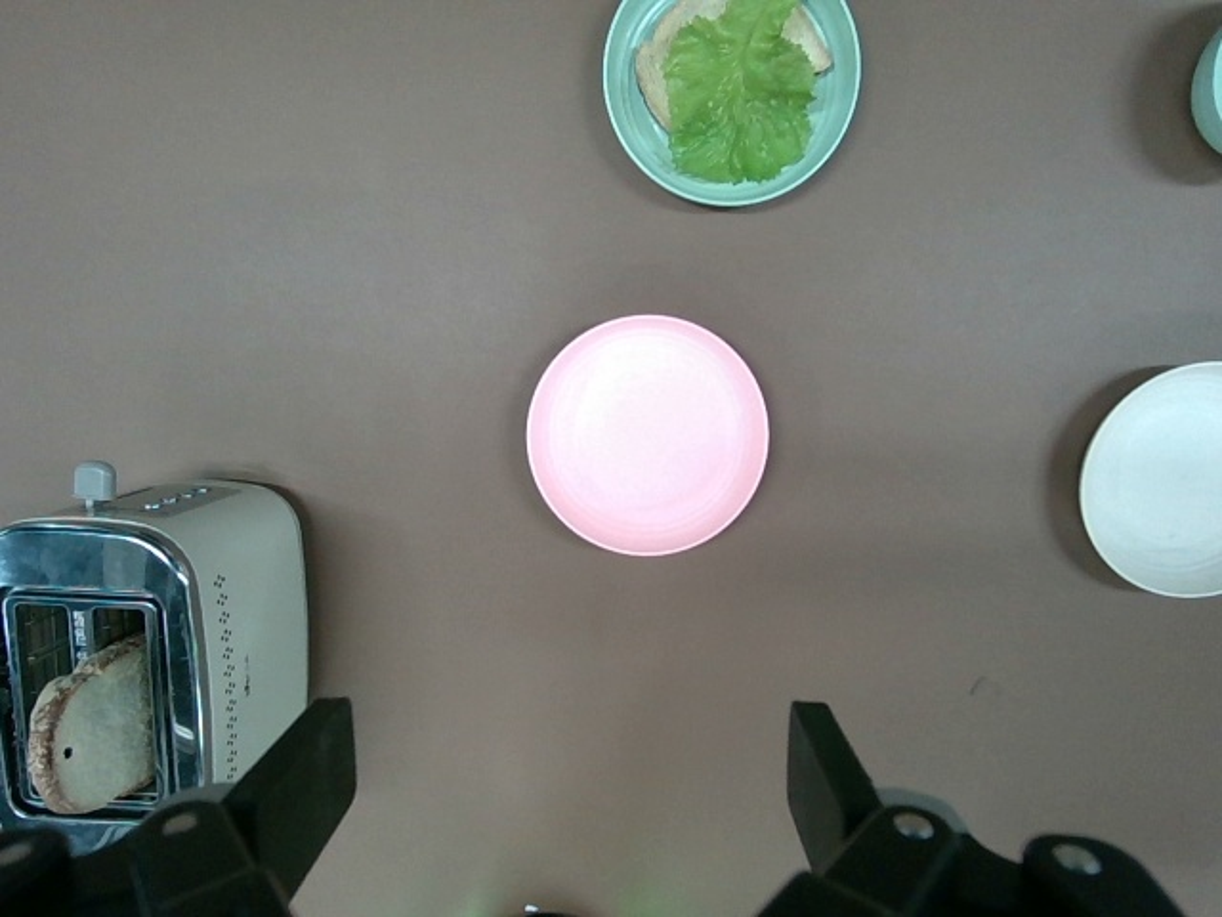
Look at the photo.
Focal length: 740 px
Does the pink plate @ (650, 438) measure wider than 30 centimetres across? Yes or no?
No.
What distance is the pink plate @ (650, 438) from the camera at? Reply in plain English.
Maybe 62.8 centimetres.
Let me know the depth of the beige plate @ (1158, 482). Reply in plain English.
Somewhere near 60.8 centimetres.
